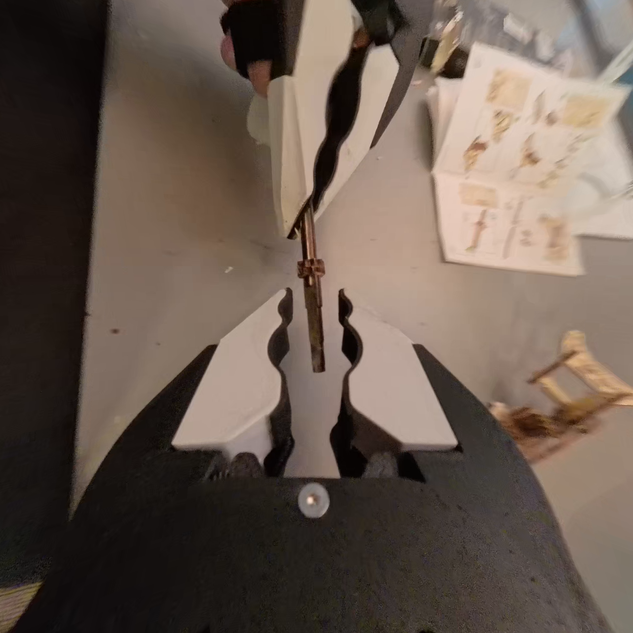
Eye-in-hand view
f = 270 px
Looking at this photo, what's the depth of point x=588, y=194?

Close to 11.8 inches.

Looking at this photo, what's the depth of point x=194, y=254?

Close to 6.8 inches.

Looking at this photo, what's the depth of point x=76, y=402?

Close to 5.6 inches.

